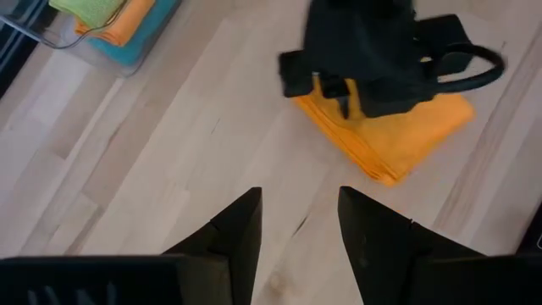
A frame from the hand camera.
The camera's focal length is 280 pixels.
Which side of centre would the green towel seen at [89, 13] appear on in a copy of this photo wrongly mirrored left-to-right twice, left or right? left
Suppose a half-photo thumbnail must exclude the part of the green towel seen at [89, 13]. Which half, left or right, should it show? right
